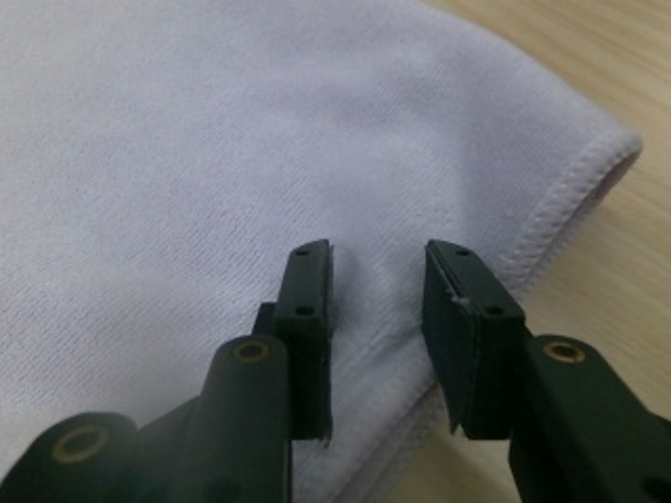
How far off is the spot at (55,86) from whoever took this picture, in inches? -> Approximately 6in.
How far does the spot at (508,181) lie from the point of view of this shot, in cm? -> Close to 10cm.
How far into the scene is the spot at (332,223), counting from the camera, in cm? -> It's roughly 12cm from the lens.
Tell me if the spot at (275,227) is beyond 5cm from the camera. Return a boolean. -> True
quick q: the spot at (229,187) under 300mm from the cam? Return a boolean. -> True
